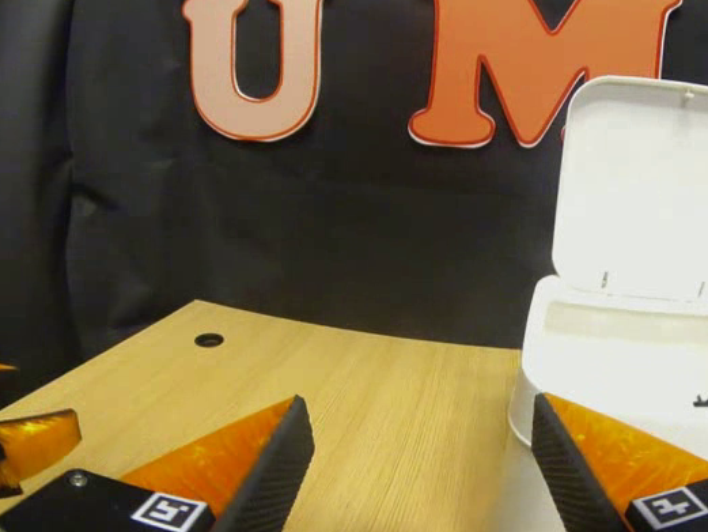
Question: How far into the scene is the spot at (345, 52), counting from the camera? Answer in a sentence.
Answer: Its depth is about 53.8 centimeters.

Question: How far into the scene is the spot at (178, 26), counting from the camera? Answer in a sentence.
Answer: Its depth is about 60.6 centimeters.

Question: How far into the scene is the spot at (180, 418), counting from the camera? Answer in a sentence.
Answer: Its depth is about 50.9 centimeters.

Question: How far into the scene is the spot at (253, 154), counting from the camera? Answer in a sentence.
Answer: Its depth is about 67.8 centimeters.

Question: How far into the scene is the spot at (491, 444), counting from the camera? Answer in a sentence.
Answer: Its depth is about 47.8 centimeters.

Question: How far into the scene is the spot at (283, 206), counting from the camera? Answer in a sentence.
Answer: Its depth is about 70.1 centimeters.

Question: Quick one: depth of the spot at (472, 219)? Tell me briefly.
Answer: About 58.5 centimeters from the camera.

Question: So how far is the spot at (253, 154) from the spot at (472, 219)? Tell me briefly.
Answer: Roughly 36.9 centimeters in a straight line.

